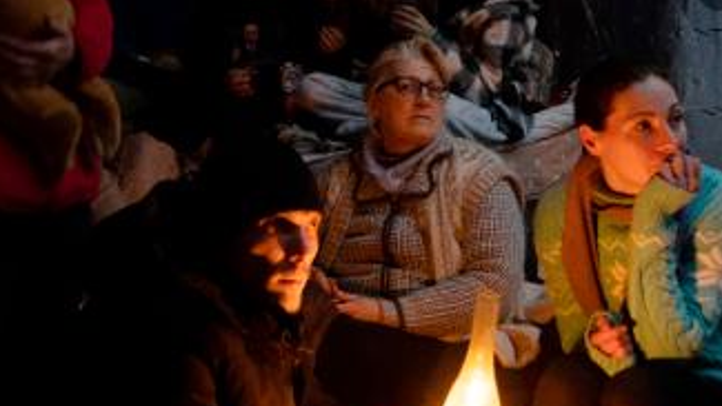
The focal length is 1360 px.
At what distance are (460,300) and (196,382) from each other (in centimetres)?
140

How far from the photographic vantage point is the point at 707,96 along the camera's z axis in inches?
213

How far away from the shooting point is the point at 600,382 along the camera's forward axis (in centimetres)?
313

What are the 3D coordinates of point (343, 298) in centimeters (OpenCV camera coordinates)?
(-5, 26, 372)

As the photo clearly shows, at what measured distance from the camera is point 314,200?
2.56 meters

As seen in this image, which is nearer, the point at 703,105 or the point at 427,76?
the point at 427,76

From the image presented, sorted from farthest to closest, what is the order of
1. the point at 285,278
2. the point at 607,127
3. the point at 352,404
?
the point at 352,404
the point at 607,127
the point at 285,278

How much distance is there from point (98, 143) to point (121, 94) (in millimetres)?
3698

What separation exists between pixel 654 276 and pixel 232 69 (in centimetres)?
291

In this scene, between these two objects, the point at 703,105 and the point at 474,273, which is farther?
the point at 703,105

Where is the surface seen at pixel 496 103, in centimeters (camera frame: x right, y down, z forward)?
(52, -38, 516)

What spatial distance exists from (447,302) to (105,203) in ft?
6.06

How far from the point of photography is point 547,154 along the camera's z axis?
16.9ft

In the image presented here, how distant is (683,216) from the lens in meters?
3.13

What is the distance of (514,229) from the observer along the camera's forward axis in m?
3.86

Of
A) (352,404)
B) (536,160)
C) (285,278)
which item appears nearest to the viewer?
(285,278)

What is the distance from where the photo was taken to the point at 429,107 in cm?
388

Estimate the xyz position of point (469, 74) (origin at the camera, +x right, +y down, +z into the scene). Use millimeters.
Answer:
(420, -497, 5224)

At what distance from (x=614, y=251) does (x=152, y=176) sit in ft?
8.53

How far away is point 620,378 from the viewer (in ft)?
10.1

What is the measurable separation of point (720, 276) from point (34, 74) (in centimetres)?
159

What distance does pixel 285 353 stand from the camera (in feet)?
8.70
